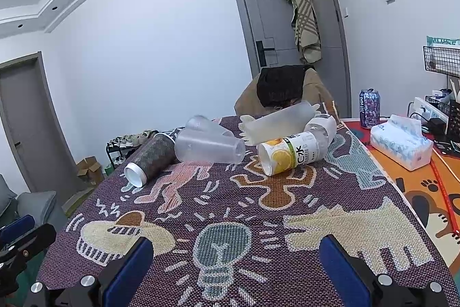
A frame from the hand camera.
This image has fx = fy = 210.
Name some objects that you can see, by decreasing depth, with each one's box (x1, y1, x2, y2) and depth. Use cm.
1. cardboard box: [77, 156, 104, 186]; 231.3 cm
2. clear plastic cup: [185, 115, 234, 137]; 59.3 cm
3. clear plastic cup: [245, 101, 315, 145]; 54.5 cm
4. clear plastic cup: [175, 128, 245, 164]; 49.2 cm
5. purple soda can: [359, 89, 380, 129]; 47.9 cm
6. tissue pack: [370, 115, 433, 171]; 33.4 cm

